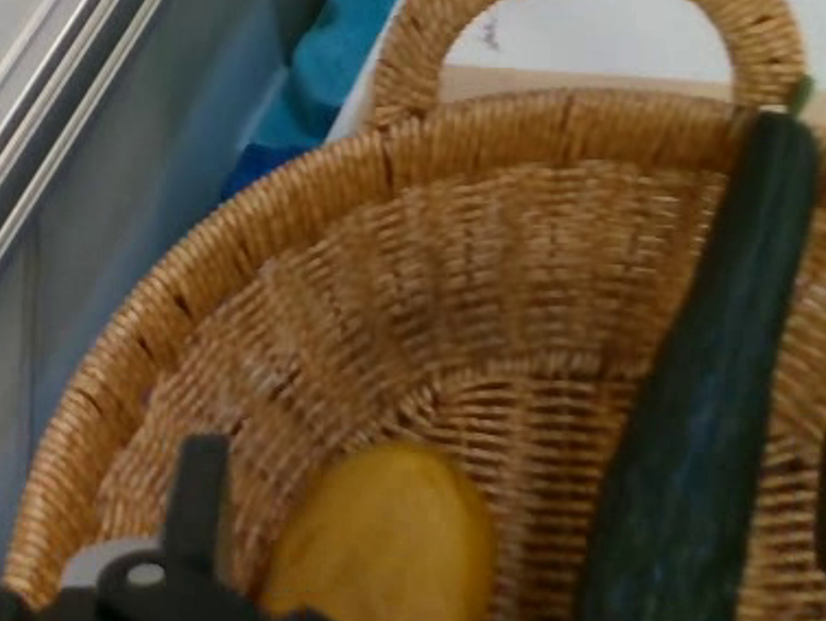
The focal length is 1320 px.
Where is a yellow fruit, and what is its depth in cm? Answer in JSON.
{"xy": [385, 547], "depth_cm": 30.2}
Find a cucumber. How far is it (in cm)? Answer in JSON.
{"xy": [667, 549], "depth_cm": 28.7}
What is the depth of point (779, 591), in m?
0.338
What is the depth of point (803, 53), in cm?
32.5
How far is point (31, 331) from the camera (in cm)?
68.7
